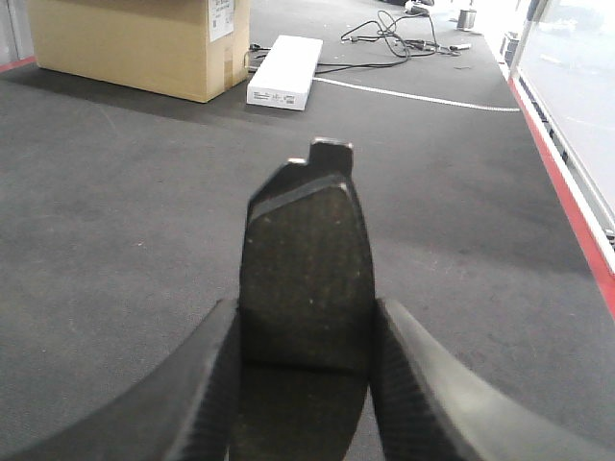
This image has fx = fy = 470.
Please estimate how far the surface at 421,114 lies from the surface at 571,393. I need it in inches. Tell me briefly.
Roughly 33.2 inches in a straight line.
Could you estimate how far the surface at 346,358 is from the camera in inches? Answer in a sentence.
Its depth is about 4.7 inches.
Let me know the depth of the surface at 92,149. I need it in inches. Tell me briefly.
Maybe 30.7 inches.
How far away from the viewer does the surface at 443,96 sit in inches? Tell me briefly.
Somewhere near 53.8 inches.
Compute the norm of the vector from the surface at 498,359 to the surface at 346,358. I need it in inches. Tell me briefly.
Best guess: 18.1 inches.
